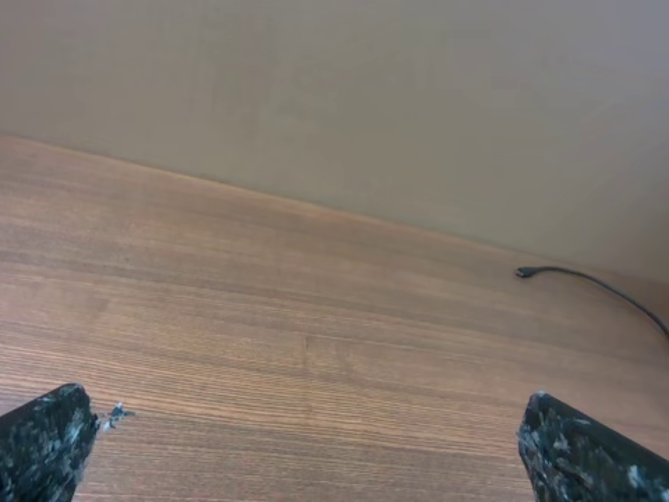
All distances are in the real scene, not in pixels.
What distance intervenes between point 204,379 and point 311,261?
213 millimetres

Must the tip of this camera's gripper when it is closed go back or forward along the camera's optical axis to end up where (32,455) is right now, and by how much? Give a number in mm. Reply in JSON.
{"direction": "back", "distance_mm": 22}

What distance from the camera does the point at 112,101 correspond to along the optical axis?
0.540 m

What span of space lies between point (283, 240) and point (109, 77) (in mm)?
288

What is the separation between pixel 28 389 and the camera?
0.866 feet

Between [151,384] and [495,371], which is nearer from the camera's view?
[151,384]

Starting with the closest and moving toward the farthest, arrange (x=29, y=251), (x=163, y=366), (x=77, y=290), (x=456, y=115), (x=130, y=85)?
(x=163, y=366), (x=77, y=290), (x=29, y=251), (x=130, y=85), (x=456, y=115)

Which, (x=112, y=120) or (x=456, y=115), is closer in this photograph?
(x=112, y=120)

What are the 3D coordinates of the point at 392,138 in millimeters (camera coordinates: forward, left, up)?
(607, -76, 150)

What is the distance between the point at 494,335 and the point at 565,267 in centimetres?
31.1

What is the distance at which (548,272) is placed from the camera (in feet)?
2.228

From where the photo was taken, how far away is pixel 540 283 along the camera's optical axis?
2.085 ft

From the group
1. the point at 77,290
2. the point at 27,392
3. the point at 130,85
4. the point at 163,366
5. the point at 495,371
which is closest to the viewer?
the point at 27,392

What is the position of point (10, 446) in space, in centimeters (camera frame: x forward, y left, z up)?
(6.7, 5.1, -3.1)

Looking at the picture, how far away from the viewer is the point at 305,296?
1.440 feet

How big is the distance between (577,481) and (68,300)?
0.356 metres

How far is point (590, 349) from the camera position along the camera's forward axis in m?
0.521

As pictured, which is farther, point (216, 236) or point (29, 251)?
point (216, 236)

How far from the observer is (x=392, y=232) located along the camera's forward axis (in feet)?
2.076

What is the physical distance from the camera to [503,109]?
60.4 centimetres

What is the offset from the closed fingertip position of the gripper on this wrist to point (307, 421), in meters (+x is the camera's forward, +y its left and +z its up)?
(0.216, 0.014, -0.084)

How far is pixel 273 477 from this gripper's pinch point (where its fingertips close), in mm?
203

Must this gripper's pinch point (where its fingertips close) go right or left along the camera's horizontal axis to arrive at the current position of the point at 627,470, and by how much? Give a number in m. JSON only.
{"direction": "right", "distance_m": 0.049}

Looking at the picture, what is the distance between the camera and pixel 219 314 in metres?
0.378

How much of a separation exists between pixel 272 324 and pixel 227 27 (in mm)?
353

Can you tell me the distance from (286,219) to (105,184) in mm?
215

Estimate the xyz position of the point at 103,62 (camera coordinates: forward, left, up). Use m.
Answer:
(0.517, 0.273, 0.223)
